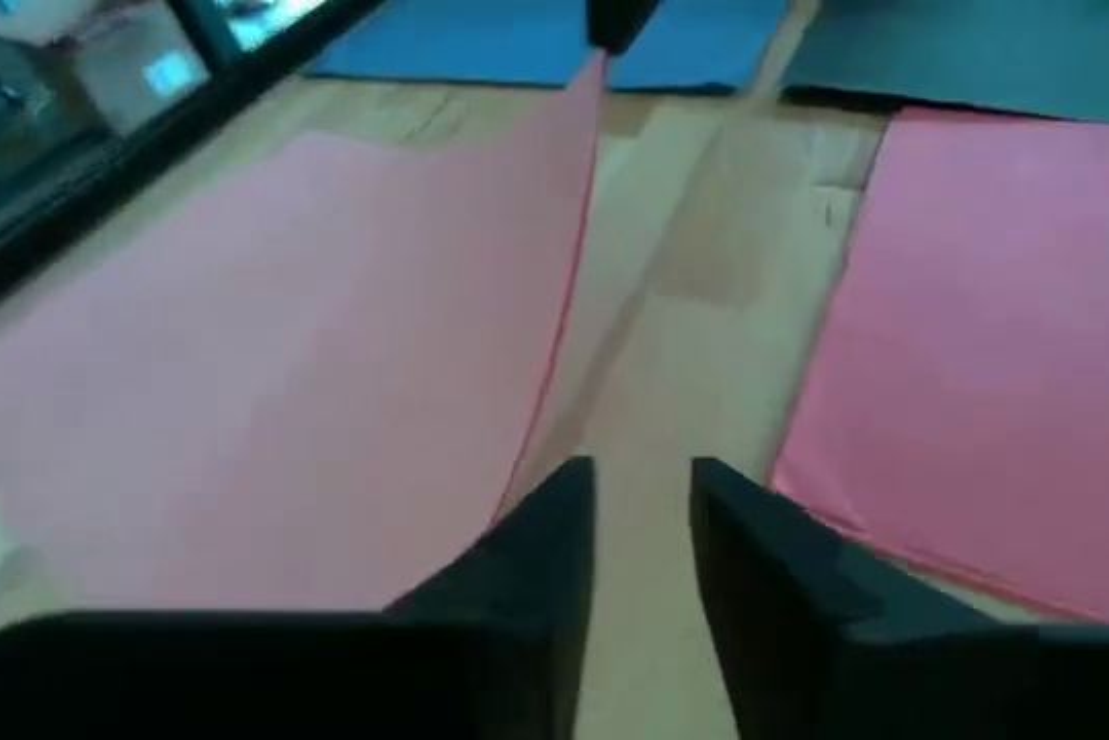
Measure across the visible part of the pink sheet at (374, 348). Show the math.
True size ≈ 24.6 cm
Opposite edges: (44, 554), (585, 217)
Size in the image = sqrt((585 - 44)^2 + (554 - 217)^2) = 637 px
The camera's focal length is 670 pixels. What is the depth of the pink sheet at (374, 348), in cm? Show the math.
Distance = focal length * true size / size in the image = 670 * 24.6 / 637 = 25.9 cm
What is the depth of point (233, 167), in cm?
39.2
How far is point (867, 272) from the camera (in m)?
0.255
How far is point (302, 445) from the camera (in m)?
0.246
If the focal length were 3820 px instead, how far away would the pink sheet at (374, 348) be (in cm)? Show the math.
Distance = focal length * true size / size in the image = 3820 * 24.6 / 637 = 147.5 cm
